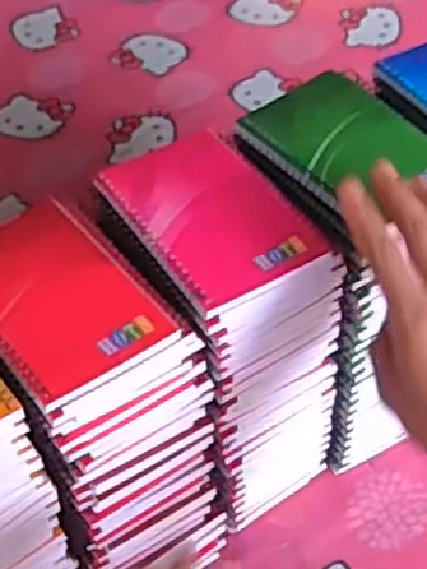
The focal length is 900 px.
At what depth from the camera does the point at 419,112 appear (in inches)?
22.88

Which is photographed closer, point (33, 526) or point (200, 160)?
point (33, 526)

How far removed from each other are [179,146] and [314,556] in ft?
1.02

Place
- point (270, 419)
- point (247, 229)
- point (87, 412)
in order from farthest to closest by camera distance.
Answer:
point (270, 419) → point (247, 229) → point (87, 412)

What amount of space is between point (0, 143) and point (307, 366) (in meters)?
0.56

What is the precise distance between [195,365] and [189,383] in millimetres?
11

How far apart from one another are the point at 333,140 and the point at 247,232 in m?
0.09

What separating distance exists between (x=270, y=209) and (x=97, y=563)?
249 millimetres

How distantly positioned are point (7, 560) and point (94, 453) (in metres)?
0.09

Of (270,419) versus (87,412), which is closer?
(87,412)

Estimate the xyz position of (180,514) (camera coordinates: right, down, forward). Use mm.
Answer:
(-22, 152, 582)

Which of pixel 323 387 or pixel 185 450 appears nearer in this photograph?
pixel 185 450

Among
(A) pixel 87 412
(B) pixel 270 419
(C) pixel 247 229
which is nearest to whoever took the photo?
(A) pixel 87 412

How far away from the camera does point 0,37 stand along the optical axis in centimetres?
115.6

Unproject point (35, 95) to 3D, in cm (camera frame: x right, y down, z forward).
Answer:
(-20.0, -20.9, 106.6)

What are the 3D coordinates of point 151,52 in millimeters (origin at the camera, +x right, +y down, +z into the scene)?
(-72, -266, 1107)

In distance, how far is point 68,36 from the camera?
1.14 m

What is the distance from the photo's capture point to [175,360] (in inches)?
18.75

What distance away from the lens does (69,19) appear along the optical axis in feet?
3.82

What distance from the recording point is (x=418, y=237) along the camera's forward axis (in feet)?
1.52

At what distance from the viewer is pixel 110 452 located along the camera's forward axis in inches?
19.43

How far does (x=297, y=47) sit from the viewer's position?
1.10 m

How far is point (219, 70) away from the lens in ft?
3.54
